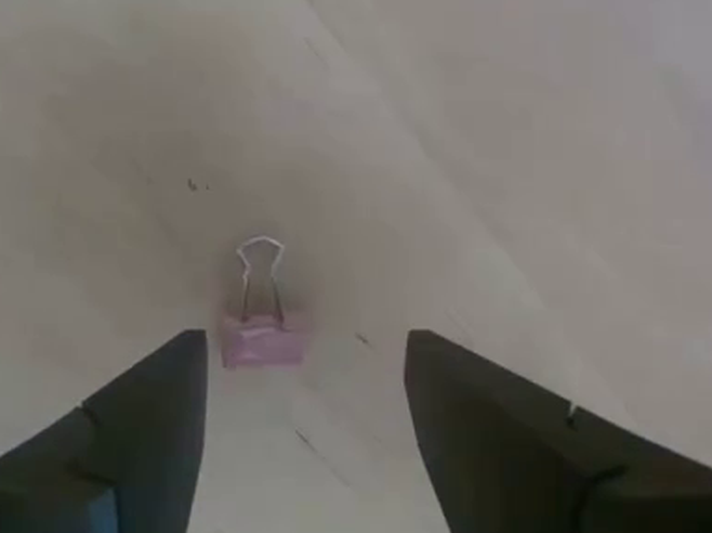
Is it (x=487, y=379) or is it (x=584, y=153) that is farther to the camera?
(x=584, y=153)

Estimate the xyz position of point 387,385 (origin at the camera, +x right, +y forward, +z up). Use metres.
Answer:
(0.006, 0.129, -0.025)

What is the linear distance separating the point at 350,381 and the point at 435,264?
30 mm

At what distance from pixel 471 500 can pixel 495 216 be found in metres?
0.06

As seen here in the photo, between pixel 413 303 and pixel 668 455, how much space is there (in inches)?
2.51

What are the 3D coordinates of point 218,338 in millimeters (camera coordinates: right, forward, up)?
(-27, 115, -14)

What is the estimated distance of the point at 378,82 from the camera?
11.2 centimetres

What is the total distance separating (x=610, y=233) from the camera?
136mm

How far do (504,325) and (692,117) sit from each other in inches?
2.26

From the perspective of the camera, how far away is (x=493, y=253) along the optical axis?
12.8 centimetres

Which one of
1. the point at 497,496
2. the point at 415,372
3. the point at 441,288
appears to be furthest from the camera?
the point at 441,288

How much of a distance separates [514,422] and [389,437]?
0.202ft

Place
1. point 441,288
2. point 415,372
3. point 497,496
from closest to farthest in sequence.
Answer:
point 497,496, point 415,372, point 441,288

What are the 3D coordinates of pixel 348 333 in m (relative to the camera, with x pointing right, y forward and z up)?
(-0.002, 0.123, -0.013)

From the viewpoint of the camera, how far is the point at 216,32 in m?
0.10

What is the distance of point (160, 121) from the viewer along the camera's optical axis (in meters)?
0.10

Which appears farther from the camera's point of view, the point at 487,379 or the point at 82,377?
the point at 82,377

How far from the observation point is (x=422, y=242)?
123 mm

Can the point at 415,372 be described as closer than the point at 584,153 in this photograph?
Yes

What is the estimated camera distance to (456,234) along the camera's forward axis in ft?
0.41

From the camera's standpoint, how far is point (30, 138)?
96mm

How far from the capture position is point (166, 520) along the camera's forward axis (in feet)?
0.23

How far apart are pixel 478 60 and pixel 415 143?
0.064 feet
